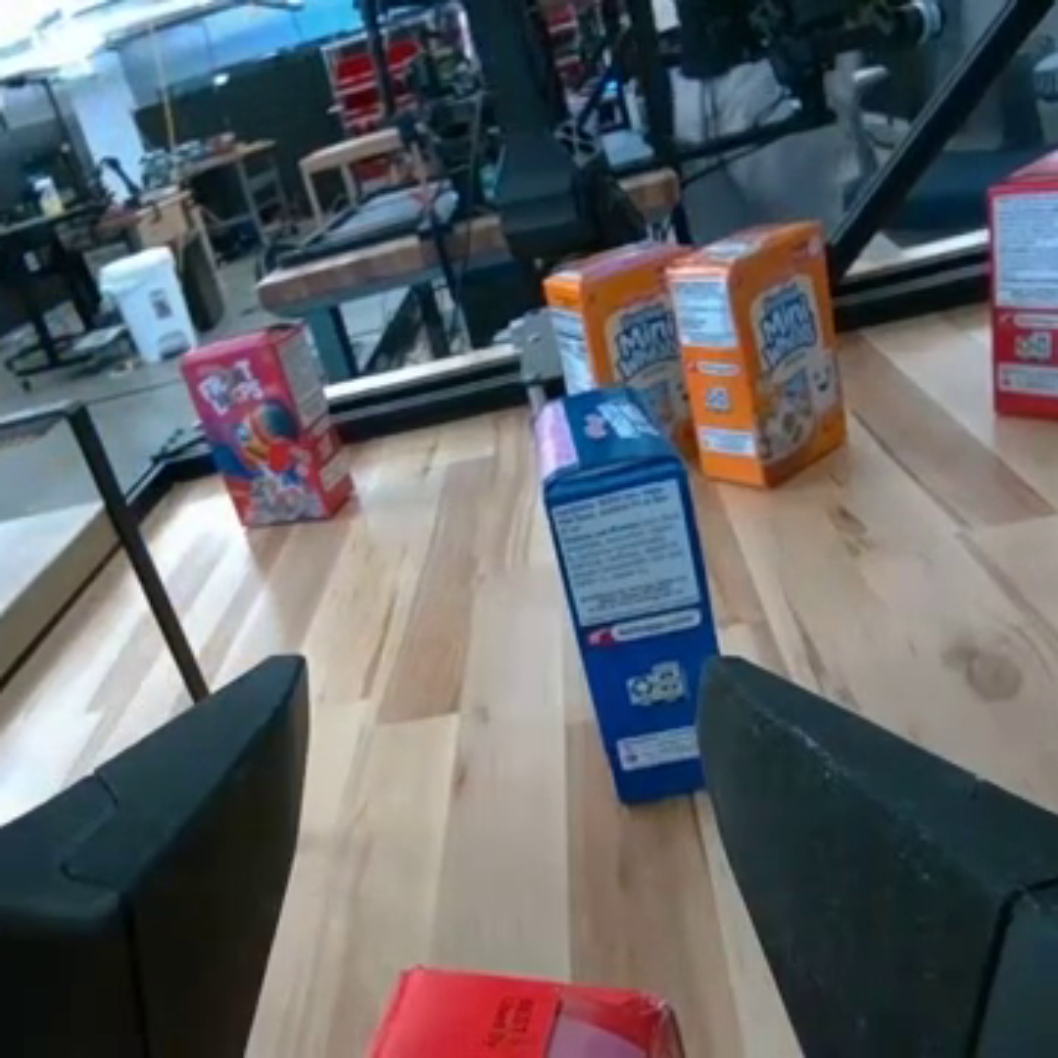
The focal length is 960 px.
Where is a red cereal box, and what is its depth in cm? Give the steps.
Position in the image: (465, 1015)
Opposite edges: (386, 1012), (671, 1012)
Size in pixels = 671 - 386 = 285 px
Actual size: about 3.7 cm
Depth = focal length * actual size / size in pixels = 960 * 3.7 / 285 = 12.5 cm
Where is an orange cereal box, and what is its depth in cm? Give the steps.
Position in the image: (753, 307)
Opposite edges: (742, 232), (773, 483)
Size in pixels = sqrt((773 - 742)^2 + (483 - 232)^2) = 253 px
Actual size: about 12.9 cm
Depth = focal length * actual size / size in pixels = 960 * 12.9 / 253 = 48.9 cm
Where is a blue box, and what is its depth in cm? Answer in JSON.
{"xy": [615, 486], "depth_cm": 27.4}
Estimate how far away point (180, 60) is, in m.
4.244
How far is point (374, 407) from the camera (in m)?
0.768
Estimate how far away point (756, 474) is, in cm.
50.3
